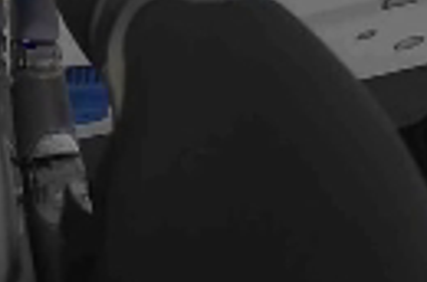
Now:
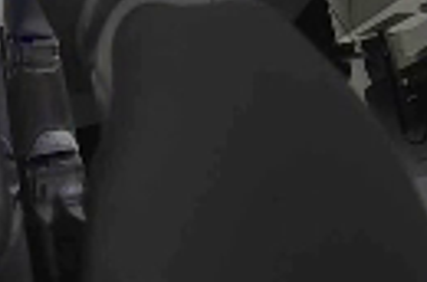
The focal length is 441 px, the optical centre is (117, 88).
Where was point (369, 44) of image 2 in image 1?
out of view
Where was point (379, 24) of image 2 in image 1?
out of view
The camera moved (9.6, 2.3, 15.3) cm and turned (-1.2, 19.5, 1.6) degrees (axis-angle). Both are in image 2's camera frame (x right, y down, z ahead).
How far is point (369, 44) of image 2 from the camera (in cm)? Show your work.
Match in image 1: out of view, so can't triangulate
Depth by eye: about 158.6 cm
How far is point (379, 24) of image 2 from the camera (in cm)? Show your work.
Match in image 1: out of view, so can't triangulate
Depth by eye: about 144.0 cm
